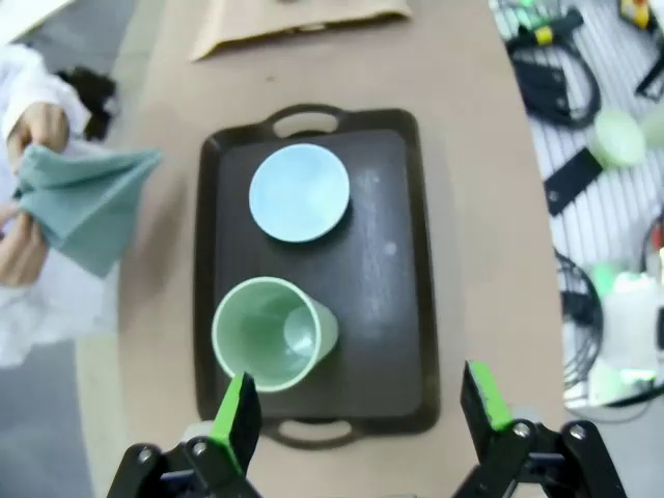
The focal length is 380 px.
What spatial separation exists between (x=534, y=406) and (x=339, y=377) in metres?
0.237

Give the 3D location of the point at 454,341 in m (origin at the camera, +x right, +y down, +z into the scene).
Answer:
(0.141, 0.100, 0.409)

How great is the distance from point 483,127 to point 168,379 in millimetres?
538

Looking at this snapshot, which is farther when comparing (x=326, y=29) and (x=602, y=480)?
(x=326, y=29)

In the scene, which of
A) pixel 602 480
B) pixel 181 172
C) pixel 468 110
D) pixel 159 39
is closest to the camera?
pixel 602 480

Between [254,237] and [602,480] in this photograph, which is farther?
[254,237]

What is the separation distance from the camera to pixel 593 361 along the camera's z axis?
46.4 cm

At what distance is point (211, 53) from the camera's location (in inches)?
21.60

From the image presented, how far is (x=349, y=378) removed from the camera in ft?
1.371

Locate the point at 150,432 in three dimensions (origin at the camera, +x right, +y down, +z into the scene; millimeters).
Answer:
(-255, 250, 448)

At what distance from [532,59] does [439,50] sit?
0.282 metres

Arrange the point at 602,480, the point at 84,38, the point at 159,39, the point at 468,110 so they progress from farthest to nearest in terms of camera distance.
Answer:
the point at 84,38 > the point at 159,39 > the point at 468,110 > the point at 602,480

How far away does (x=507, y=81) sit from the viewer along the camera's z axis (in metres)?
0.457

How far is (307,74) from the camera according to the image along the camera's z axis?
1.665 feet

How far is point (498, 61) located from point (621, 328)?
43.2 cm

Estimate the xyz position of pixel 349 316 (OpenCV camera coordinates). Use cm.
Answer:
(2.0, 7.2, 43.1)

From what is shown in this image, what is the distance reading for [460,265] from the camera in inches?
16.73

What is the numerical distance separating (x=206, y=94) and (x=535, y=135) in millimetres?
562

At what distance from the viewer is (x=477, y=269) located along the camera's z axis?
0.420 metres

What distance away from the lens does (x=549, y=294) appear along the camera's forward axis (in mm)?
399

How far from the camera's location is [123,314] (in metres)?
0.487

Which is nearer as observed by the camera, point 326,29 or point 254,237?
point 254,237

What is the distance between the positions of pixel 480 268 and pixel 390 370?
159mm
